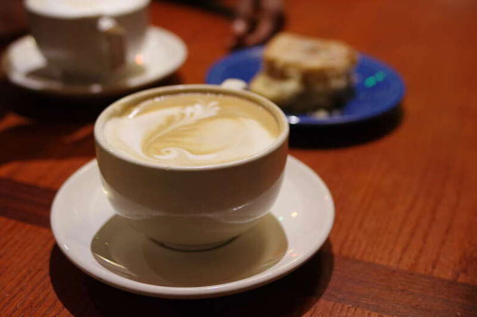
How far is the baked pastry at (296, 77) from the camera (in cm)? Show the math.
Endpoints: (249, 83), (353, 83)
True size ≈ 8.7 cm
Size in pixels = 353 - 249 = 104 px
Focal length ≈ 610 px
Depth = focal length · true size / size in pixels = 610 · 8.7 / 104 = 51.0 cm
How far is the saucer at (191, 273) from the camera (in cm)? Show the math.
Endpoints: (50, 225), (334, 221)
True size ≈ 16.7 cm
Size in pixels = √((334 - 50)² + (225 - 221)²) = 284 px
Depth = focal length · true size / size in pixels = 610 · 16.7 / 284 = 35.9 cm
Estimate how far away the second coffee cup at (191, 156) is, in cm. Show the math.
Endpoints: (96, 156), (288, 156)
True size ≈ 11.2 cm
Size in pixels = 288 - 96 = 192 px
Depth = focal length · true size / size in pixels = 610 · 11.2 / 192 = 35.6 cm
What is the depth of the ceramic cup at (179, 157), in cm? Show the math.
Endpoints: (95, 157), (287, 157)
True size ≈ 11.2 cm
Size in pixels = 287 - 95 = 192 px
Depth = focal length · true size / size in pixels = 610 · 11.2 / 192 = 35.6 cm
